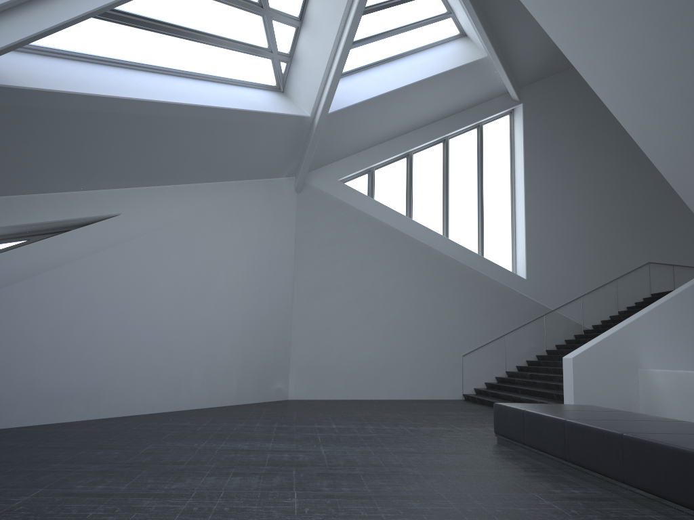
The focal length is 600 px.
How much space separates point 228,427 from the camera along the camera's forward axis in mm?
9602

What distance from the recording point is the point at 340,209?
16955mm

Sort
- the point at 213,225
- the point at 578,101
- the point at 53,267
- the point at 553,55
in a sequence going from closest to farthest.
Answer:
the point at 53,267 < the point at 213,225 < the point at 553,55 < the point at 578,101

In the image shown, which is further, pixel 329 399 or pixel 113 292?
pixel 329 399

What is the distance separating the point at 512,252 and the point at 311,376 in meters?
8.01

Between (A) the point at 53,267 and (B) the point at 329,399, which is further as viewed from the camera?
(B) the point at 329,399

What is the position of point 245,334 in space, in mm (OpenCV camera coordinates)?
(-2398, 1760, 14128)

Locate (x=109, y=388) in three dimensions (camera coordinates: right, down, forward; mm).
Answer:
(-4159, 2261, 10523)

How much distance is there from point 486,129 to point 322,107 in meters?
7.65

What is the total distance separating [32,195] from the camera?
381 inches

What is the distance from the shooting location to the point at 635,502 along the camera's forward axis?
17.1ft

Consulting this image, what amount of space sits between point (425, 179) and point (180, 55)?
9.29 m

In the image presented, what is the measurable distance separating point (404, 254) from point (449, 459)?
10.6 m

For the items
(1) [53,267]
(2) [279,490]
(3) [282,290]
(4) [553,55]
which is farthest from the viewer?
(4) [553,55]

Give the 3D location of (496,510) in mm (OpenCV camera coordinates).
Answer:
(1201, 2012, 4829)

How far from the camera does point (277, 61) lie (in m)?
14.0

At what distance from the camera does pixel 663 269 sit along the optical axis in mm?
21100

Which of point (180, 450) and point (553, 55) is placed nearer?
point (180, 450)

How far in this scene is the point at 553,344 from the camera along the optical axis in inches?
747

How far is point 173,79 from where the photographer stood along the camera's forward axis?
11.5m

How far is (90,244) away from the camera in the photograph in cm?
1035

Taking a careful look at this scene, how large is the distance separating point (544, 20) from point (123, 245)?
9111 mm

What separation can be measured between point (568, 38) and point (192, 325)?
9.44 m
